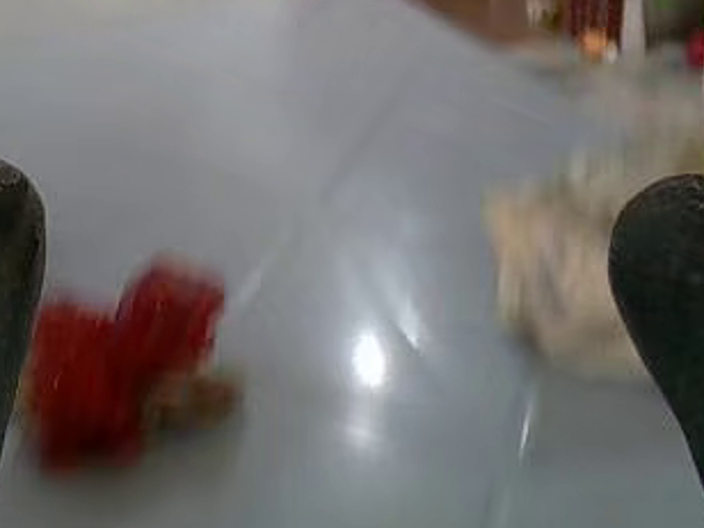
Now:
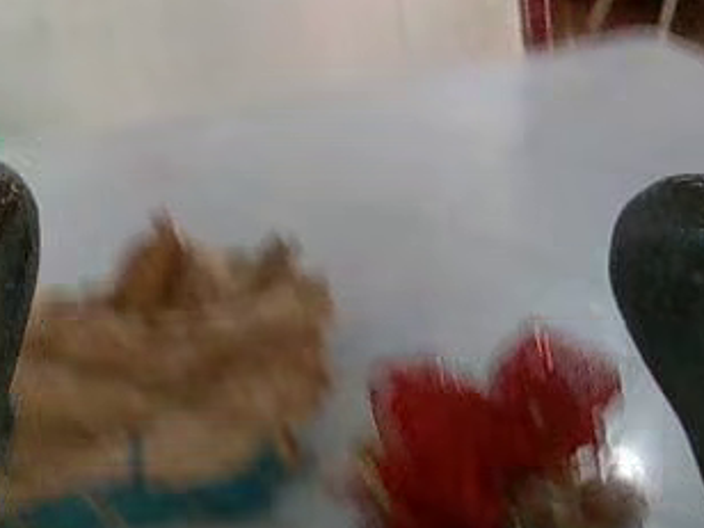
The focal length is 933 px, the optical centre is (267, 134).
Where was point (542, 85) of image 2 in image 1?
[268, 20]
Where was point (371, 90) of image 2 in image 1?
[112, 24]
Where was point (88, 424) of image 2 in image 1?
out of view
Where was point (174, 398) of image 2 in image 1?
out of view
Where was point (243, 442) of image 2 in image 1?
out of view
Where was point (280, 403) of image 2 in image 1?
out of view
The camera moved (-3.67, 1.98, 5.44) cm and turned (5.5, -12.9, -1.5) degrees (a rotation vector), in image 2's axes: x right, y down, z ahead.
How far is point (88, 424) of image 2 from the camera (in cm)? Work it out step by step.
Match in image 1: out of view, so can't triangulate
Depth ≈ 29.1 cm
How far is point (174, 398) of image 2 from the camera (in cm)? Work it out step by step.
Match in image 1: out of view, so can't triangulate
Depth ≈ 29.6 cm
